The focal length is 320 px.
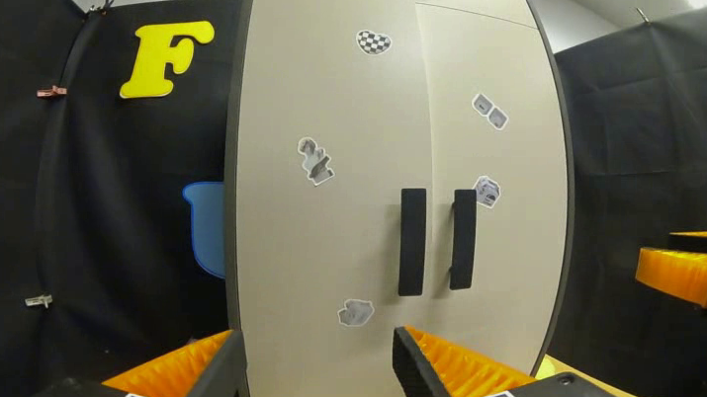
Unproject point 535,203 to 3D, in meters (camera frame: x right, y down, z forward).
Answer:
(0.274, 0.012, 0.420)

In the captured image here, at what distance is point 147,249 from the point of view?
2.411 ft

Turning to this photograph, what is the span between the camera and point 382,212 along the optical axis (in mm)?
378

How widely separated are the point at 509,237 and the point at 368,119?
27.2 centimetres

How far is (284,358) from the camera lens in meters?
0.36

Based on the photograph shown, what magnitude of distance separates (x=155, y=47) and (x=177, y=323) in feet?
3.17

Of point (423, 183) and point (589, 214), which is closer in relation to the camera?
point (423, 183)

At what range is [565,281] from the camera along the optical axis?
1.401ft

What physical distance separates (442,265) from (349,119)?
24.0 centimetres

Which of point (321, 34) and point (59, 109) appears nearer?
point (321, 34)

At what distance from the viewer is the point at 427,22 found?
0.40 m

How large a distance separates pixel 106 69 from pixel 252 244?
0.86 metres

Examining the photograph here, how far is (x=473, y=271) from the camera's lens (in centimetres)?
36.6

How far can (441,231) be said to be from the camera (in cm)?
39.2

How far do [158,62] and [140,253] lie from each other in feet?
2.13

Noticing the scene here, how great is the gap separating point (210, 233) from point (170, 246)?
0.13 meters

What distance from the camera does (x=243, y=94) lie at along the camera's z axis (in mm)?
367

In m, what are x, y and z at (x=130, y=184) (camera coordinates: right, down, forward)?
(-0.616, -0.039, 0.718)

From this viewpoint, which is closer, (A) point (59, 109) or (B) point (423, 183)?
(B) point (423, 183)

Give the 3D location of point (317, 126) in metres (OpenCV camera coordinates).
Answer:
(-0.042, -0.099, 0.372)

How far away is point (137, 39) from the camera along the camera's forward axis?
70.8 centimetres
